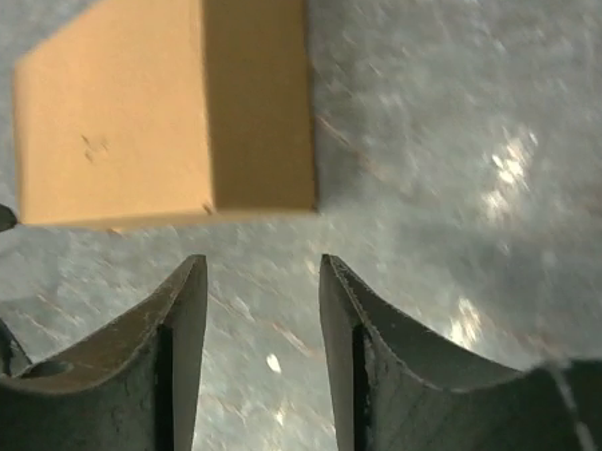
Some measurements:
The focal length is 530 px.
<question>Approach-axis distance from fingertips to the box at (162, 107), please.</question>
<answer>Around 2.4 in</answer>
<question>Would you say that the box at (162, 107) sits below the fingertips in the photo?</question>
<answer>No</answer>
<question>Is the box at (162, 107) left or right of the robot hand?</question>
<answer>Left</answer>
